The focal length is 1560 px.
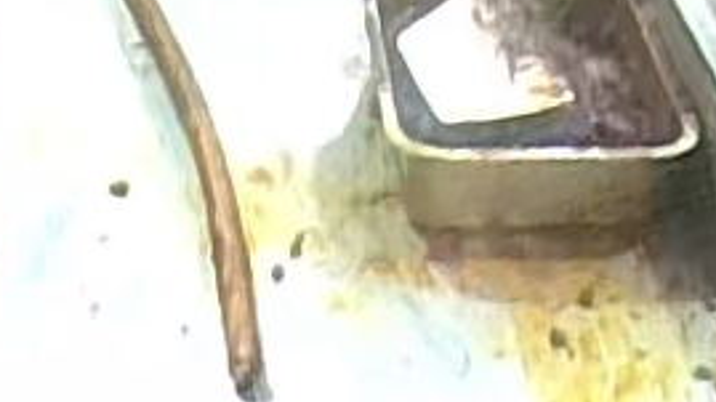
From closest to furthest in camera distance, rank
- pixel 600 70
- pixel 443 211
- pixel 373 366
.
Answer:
pixel 373 366
pixel 443 211
pixel 600 70

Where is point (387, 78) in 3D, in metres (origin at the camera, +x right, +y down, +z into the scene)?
(0.029, -0.118, 1.516)

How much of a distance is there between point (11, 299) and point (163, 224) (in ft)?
0.527

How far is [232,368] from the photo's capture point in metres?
1.276

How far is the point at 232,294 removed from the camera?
134.4 centimetres

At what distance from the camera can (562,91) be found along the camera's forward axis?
1.488 metres

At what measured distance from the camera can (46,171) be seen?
149.9cm

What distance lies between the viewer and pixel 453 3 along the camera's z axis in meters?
1.576

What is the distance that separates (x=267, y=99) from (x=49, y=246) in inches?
13.51

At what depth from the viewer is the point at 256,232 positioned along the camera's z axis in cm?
143.2

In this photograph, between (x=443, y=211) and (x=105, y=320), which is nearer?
(x=105, y=320)

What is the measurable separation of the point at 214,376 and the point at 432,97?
379 millimetres

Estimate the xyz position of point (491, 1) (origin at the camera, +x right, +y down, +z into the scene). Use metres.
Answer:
(0.135, -0.203, 1.589)

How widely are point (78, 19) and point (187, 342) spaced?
0.549 meters

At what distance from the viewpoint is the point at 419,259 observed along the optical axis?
4.670 ft

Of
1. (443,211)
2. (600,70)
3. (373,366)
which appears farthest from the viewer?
(600,70)

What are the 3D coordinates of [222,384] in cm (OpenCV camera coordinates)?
(-11.0, 14.9, 127.0)

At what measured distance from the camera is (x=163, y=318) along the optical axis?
133.0 centimetres

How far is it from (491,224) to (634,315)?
6.61 inches

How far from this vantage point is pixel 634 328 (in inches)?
54.15

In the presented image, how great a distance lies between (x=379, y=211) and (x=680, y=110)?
310mm

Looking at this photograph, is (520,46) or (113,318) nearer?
(113,318)

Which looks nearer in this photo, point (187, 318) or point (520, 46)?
point (187, 318)
